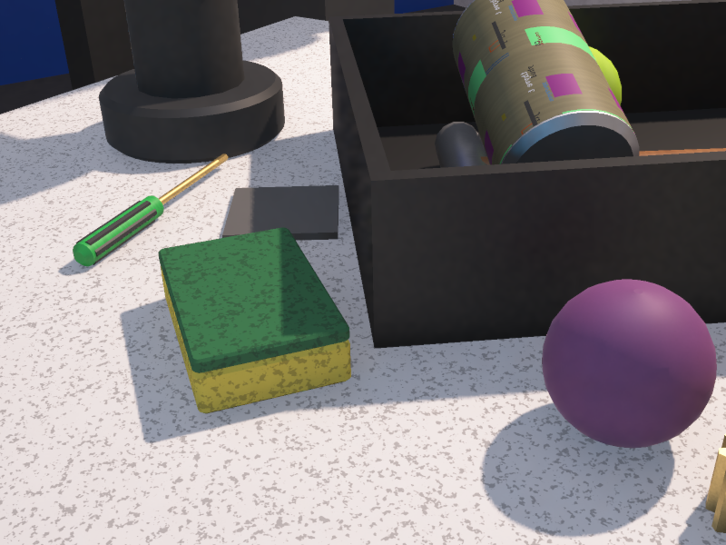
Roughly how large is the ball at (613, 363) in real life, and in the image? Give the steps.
True size: about 5.5 cm
Edges: (542, 363), (716, 363)
Size in the image = 716 - 542 = 174 px
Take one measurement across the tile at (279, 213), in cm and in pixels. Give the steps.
True size: about 5.9 cm
Edges: (229, 213), (338, 213)
Size in the image = 338 - 229 = 109 px
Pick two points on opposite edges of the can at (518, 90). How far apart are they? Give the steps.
True size: about 6.3 cm
Edges: (471, 106), (597, 64)
Size in the image = sqrt((597 - 471)^2 + (106 - 64)^2) = 133 px
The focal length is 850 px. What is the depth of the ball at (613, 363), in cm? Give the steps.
Depth = focal length * true size / size in the image = 850 * 5.5 / 174 = 26.9 cm
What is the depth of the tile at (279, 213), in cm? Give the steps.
Depth = focal length * true size / size in the image = 850 * 5.9 / 109 = 46.0 cm
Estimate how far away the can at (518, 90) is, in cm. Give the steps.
Depth = focal length * true size / size in the image = 850 * 6.3 / 133 = 40.3 cm
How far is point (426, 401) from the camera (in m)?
0.319
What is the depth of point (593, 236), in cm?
33.3
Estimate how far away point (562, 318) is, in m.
0.284
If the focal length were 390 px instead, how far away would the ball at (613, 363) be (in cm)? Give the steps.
Depth = focal length * true size / size in the image = 390 * 5.5 / 174 = 12.3 cm
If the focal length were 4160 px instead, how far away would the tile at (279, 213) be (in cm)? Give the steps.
Depth = focal length * true size / size in the image = 4160 * 5.9 / 109 = 225.2 cm
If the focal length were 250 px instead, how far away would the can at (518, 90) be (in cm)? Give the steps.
Depth = focal length * true size / size in the image = 250 * 6.3 / 133 = 11.8 cm
